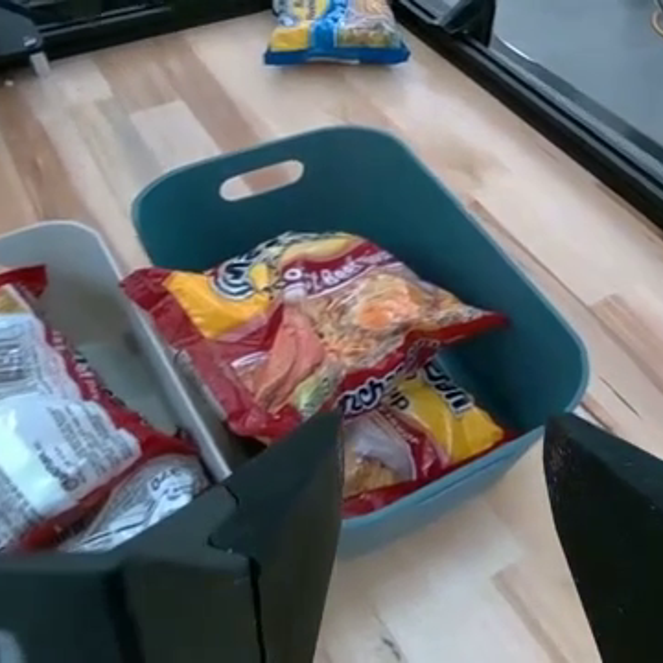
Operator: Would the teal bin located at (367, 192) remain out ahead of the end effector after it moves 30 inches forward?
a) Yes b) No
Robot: b
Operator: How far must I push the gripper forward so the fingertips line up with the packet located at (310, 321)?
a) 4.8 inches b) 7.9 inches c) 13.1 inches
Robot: a
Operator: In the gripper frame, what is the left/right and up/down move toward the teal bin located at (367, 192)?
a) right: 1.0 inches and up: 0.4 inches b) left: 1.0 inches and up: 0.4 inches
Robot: b
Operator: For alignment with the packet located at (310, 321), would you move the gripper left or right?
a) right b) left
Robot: b
